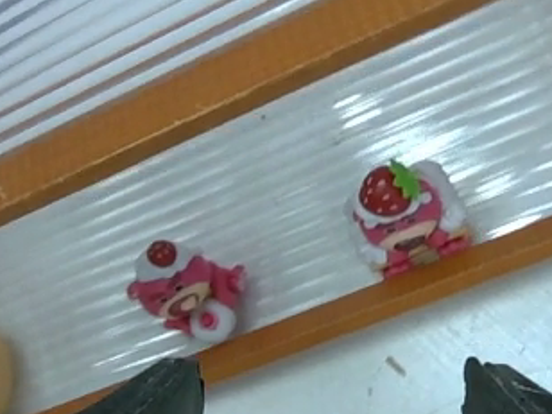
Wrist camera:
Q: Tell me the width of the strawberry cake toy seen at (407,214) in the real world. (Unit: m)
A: 0.048
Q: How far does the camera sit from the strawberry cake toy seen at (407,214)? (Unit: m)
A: 0.295
